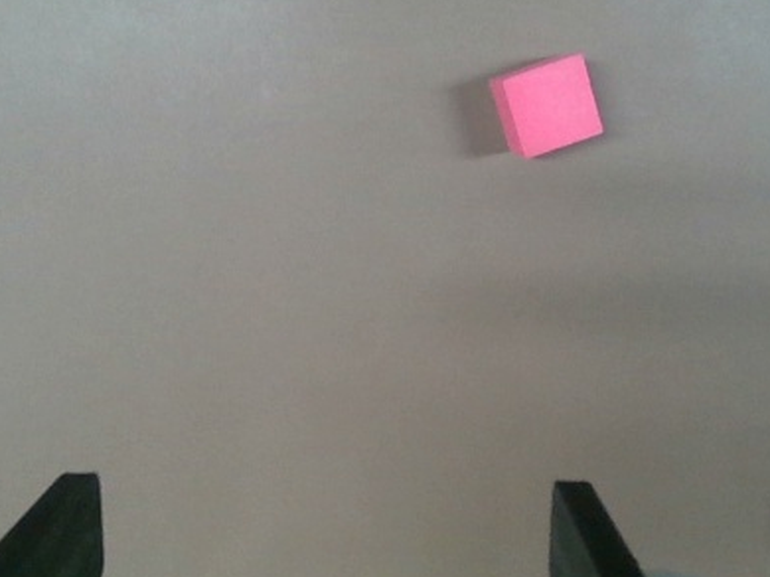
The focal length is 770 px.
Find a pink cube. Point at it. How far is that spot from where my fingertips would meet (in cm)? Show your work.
Where the fingertips would meet: pixel (327, 523), depth: about 16.4 cm
Pink cube: pixel (547, 105), depth: about 54.4 cm
Ahead = object depth - fingertip depth = 54.4 - 16.4 = 38.0 cm
Right of the fingertips: about 13.3 cm
Down from the fingertips: about -15.3 cm
Distance = sqrt(ahead^2 + right^2 + down^2) = sqrt(38.0^2 + 13.3^2 + (-15.3)^2) = 43.1 cm
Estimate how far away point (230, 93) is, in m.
0.600
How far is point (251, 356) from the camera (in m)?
0.643
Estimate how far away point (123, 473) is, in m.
0.665
